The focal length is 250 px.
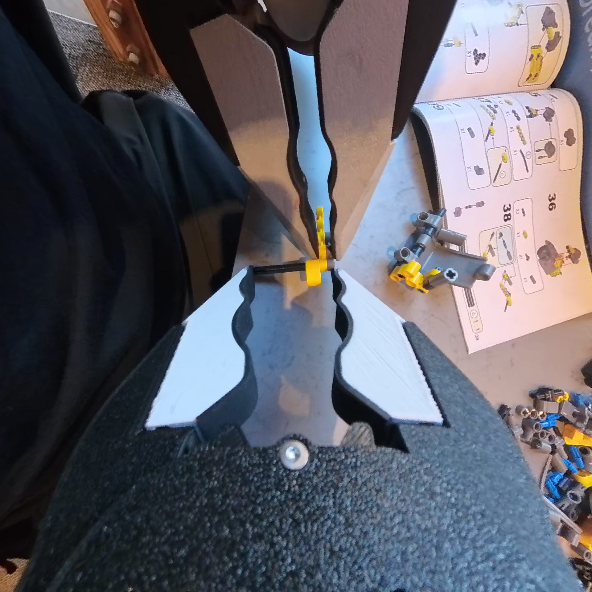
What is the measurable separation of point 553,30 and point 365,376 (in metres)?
0.29

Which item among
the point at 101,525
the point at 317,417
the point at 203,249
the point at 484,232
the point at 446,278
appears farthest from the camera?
the point at 203,249

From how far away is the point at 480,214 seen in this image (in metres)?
0.18

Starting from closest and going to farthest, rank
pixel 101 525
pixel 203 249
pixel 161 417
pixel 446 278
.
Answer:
pixel 101 525 → pixel 161 417 → pixel 446 278 → pixel 203 249

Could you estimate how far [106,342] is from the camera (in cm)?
13.9

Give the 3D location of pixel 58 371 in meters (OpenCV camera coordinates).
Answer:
(-0.113, 0.036, 0.119)

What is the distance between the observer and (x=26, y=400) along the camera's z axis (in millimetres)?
109

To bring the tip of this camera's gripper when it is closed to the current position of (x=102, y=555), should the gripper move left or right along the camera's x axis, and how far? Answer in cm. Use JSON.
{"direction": "left", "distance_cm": 3.0}

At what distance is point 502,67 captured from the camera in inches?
6.97

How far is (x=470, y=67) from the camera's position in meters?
0.17

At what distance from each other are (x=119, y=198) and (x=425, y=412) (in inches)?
7.79

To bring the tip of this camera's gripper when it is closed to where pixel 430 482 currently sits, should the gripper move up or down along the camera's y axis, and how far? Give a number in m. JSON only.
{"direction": "down", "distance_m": 0.050}

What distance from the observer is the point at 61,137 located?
0.13 m

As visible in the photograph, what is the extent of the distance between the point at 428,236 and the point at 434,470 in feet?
0.47

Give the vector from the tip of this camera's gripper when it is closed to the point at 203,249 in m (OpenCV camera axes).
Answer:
(-0.095, -0.034, 0.103)

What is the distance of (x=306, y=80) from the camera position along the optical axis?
0.541 ft

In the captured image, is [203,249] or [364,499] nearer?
[364,499]

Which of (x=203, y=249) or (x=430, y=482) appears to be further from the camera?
(x=203, y=249)

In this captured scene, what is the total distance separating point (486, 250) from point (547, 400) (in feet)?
0.39

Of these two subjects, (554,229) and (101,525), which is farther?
(554,229)

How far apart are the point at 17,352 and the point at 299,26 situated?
17.1cm

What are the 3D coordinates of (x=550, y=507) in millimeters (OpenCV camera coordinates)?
(180, 150, 176)

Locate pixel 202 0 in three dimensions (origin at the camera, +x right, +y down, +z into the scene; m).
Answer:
(-0.027, -0.086, 0.072)

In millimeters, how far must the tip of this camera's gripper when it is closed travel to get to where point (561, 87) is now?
259

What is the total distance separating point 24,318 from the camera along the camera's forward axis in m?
0.10

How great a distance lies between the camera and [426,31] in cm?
7.1

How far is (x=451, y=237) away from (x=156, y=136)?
0.28m
